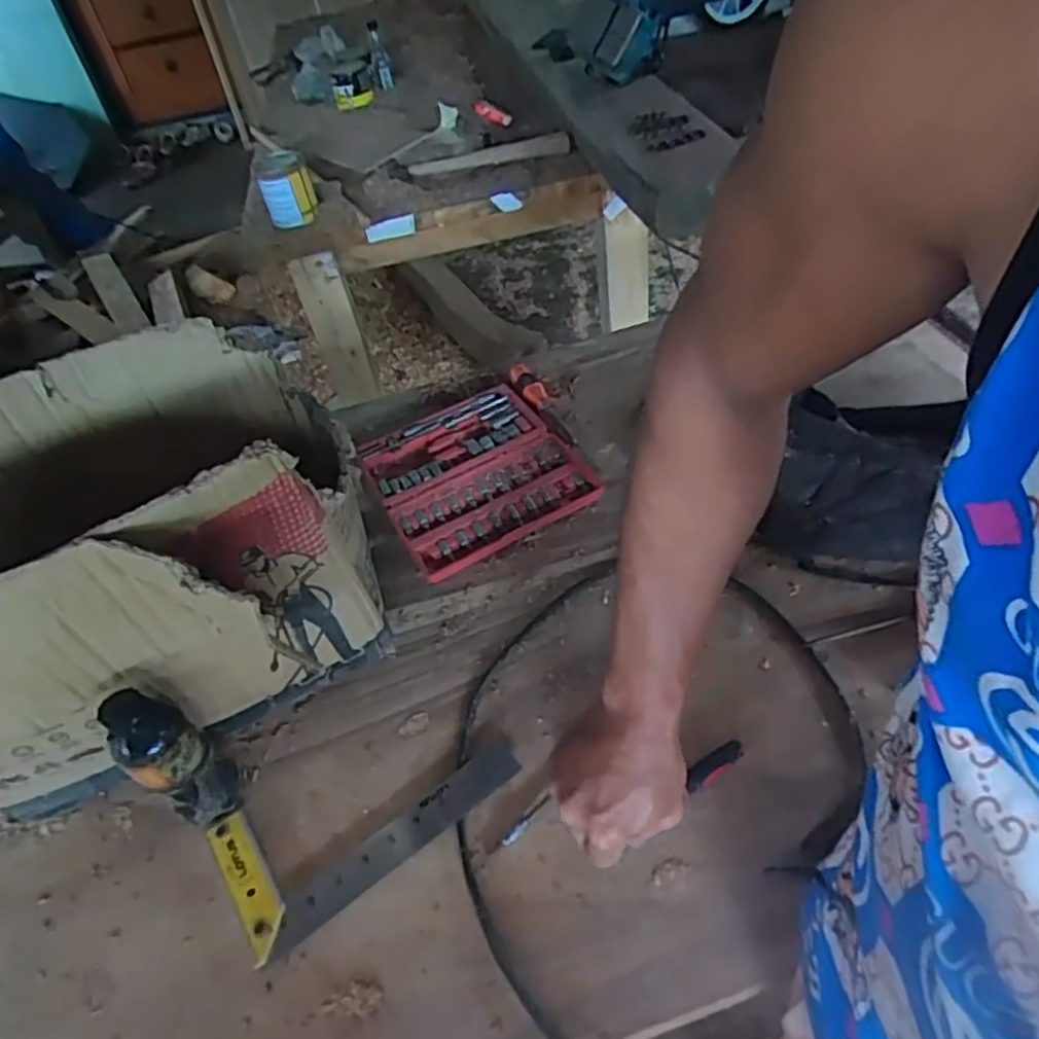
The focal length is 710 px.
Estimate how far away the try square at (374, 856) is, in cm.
62.2
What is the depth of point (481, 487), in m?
0.879
